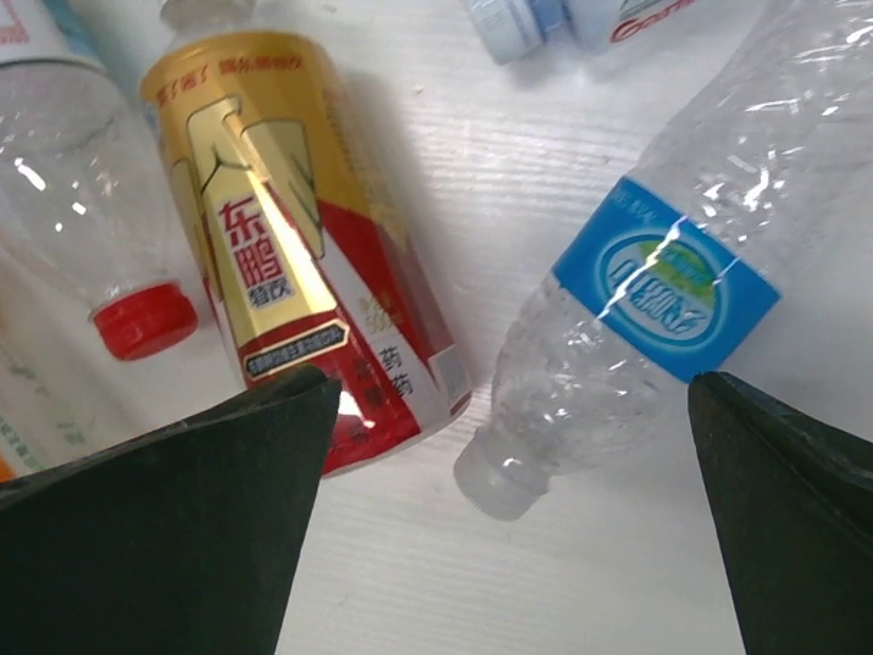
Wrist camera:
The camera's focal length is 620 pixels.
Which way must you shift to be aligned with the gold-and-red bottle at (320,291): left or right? Confirmed: left.
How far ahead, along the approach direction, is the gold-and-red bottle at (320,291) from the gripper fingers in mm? About 41 millimeters.
